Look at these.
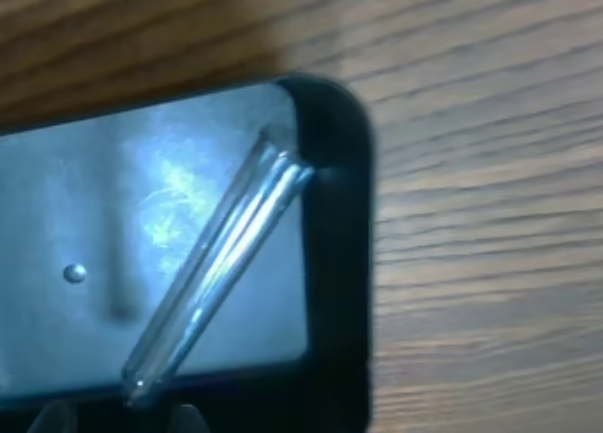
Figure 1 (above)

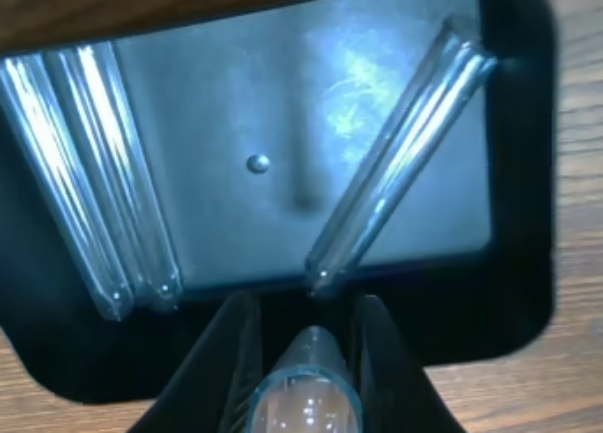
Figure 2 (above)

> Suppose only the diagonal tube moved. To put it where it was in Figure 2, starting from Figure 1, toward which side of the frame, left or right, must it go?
Right
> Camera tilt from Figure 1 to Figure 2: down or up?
Down
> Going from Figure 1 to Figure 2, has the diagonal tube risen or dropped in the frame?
Risen
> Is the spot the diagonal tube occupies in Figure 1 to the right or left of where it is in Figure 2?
Left
